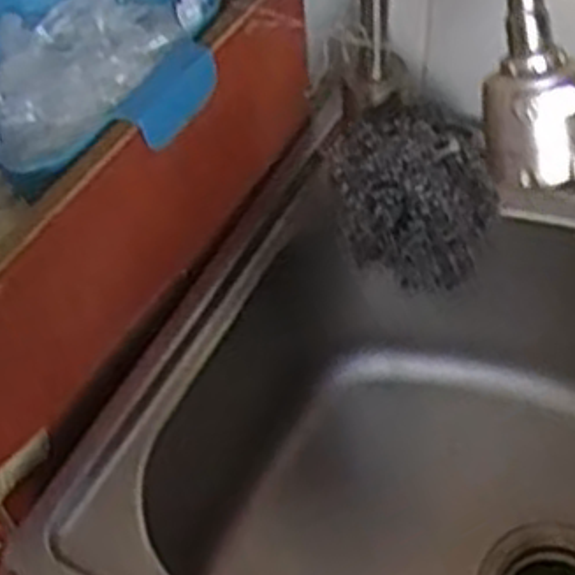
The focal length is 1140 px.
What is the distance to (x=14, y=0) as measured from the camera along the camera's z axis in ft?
2.355

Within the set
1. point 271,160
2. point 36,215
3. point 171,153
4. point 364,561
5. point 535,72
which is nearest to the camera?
point 535,72

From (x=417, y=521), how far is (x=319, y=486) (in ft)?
0.262

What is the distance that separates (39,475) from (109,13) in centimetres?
27.7

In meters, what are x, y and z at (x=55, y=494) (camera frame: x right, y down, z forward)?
(-0.129, 0.116, 0.637)

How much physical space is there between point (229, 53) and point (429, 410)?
13.23 inches

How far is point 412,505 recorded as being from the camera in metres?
0.864

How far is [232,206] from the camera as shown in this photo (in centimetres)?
74.1

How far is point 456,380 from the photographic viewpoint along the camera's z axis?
2.850 feet

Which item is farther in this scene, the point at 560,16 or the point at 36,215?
the point at 560,16

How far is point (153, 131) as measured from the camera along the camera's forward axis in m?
0.641

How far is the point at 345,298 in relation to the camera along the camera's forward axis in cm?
82.7

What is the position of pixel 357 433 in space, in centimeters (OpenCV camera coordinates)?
(5.3, 11.1, 86.5)

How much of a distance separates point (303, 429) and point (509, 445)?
158 millimetres

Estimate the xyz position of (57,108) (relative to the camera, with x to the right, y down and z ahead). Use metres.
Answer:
(-0.132, -0.103, 0.669)

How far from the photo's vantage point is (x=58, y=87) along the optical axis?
2.189 feet

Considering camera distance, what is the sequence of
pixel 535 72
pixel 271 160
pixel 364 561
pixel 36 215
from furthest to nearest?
pixel 364 561 > pixel 271 160 > pixel 36 215 > pixel 535 72

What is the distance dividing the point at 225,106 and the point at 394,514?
1.156 ft

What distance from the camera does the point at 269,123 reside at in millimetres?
734

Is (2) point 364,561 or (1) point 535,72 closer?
(1) point 535,72

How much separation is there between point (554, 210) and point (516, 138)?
0.283 meters

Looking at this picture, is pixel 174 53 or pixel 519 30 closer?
pixel 519 30

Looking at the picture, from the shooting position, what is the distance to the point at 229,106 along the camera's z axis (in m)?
0.685
